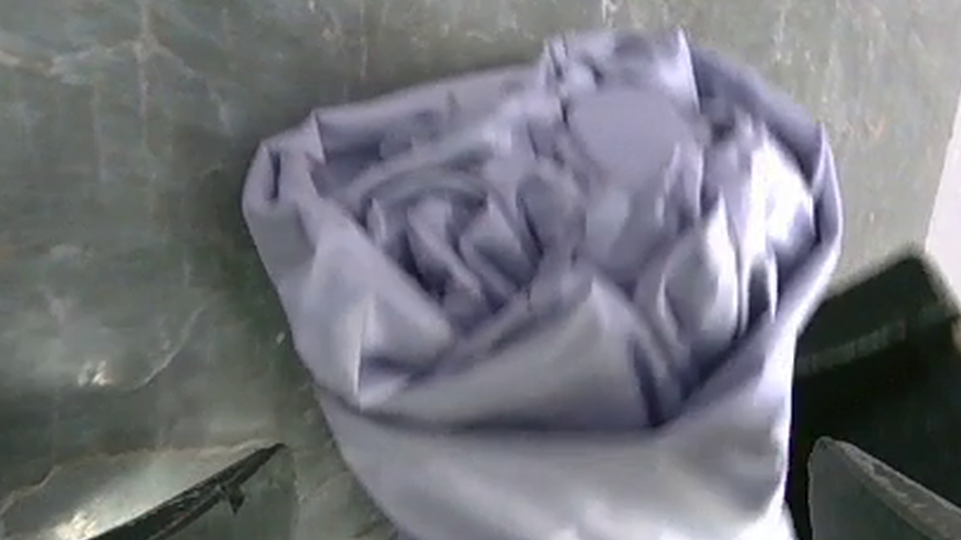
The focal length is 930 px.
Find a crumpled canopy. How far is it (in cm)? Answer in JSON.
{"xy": [549, 312], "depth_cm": 11.8}
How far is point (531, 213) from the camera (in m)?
0.123
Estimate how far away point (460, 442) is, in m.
0.132
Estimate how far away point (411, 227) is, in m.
0.125
